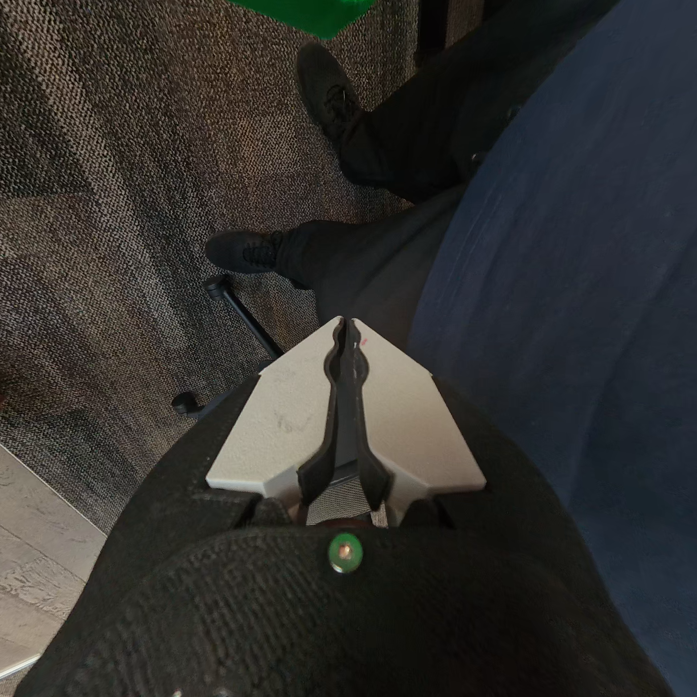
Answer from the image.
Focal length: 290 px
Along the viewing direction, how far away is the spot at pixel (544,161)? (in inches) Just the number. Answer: 4.1
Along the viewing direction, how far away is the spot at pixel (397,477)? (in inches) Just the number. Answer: 2.6
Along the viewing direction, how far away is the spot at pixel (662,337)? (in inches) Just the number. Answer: 3.1
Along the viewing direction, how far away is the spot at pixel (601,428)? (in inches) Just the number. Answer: 3.6
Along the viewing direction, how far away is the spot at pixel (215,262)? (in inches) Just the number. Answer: 29.4
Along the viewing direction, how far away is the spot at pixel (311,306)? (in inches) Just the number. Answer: 37.0
